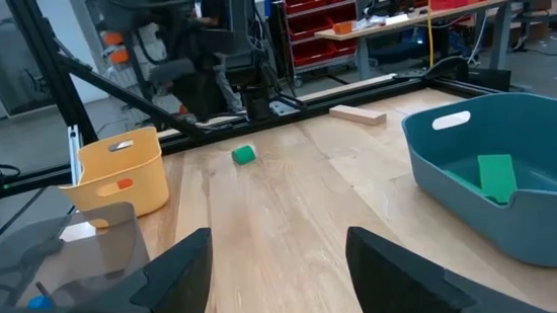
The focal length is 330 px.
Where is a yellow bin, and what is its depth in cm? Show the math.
Position in the image: (125, 175)
Edges: (64, 191), (163, 166)
Size in pixels = √((163 - 64)² + (191 - 166)²) = 102 px
Real size ≈ 13.1 cm
Depth = focal length × real size / size in pixels = 330 × 13.1 / 102 = 42.4 cm
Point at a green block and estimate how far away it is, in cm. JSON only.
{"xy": [495, 163], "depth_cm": 35.1}
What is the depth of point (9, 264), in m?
0.325
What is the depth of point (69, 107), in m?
0.614
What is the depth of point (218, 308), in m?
0.293
